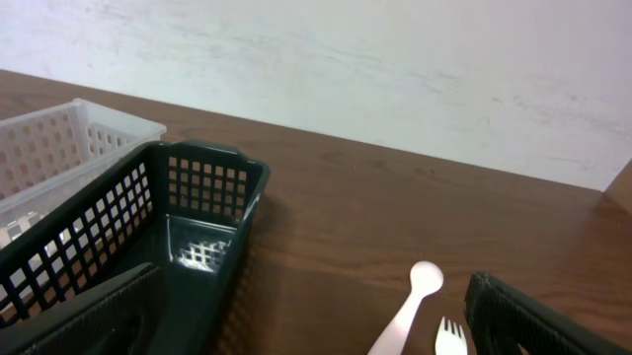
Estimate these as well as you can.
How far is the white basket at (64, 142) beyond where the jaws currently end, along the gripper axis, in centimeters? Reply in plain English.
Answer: In the pointing direction, the distance still to close between the jaws and the white basket at (64, 142) is 25.8 cm.
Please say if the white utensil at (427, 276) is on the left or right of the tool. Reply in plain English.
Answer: To center on the white utensil at (427, 276), the arm must translate right.
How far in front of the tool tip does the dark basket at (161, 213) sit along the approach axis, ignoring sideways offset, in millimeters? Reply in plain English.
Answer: Projected onto the approach axis, the distance from the fingertips to the dark basket at (161, 213) comes to 227 mm.
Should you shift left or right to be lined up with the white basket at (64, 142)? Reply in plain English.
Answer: Measured against the claw, the white basket at (64, 142) lies left.
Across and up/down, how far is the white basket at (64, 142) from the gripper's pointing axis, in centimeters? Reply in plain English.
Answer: The alignment correction needed for the white basket at (64, 142) in gripper coordinates is 27.4 cm left and 4.0 cm down.
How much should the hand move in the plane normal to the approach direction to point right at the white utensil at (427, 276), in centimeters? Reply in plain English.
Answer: To line the gripper up with the white utensil at (427, 276) in its own frame, it should move 12.0 cm right and 16.8 cm down.
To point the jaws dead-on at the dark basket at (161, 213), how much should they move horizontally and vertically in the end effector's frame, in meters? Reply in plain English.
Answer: The in-plane displacement from the gripper axis to the dark basket at (161, 213) amounts to 0.167 m left and 0.110 m down.
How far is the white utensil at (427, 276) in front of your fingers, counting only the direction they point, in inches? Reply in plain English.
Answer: The white utensil at (427, 276) lies ahead of the gripper tips, along the gripper axis, by 7.7 in.
